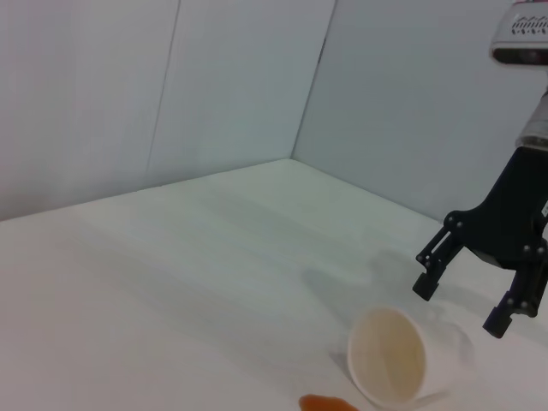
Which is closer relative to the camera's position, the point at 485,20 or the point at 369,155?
the point at 485,20

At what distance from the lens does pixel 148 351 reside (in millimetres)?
365

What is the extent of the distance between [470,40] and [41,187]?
2.068 feet

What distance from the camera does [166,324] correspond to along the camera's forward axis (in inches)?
15.72

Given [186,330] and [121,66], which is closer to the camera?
[186,330]

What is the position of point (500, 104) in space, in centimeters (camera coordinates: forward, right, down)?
(78.3, 34.5, -15.3)

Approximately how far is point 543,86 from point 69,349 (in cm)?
71.7

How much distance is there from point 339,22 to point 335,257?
458mm

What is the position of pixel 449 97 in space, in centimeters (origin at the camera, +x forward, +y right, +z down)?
(81.4, 28.0, -17.2)

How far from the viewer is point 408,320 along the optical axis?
0.410 m

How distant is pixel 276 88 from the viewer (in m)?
0.822

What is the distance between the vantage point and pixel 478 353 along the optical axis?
1.644 ft

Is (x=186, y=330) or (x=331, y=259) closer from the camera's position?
(x=186, y=330)

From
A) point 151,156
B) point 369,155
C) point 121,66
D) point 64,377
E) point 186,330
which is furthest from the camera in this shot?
point 369,155

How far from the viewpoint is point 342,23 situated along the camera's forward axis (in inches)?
34.48

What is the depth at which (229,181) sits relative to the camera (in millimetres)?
744

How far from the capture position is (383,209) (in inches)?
33.17

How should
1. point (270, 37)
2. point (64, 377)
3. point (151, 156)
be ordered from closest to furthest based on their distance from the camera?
point (64, 377) < point (151, 156) < point (270, 37)

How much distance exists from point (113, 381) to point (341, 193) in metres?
0.582

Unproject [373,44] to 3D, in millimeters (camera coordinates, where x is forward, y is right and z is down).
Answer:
(855, 171, -267)

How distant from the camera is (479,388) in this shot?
1.466ft

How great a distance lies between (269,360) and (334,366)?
0.181ft

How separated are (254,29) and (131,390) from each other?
52.5 cm
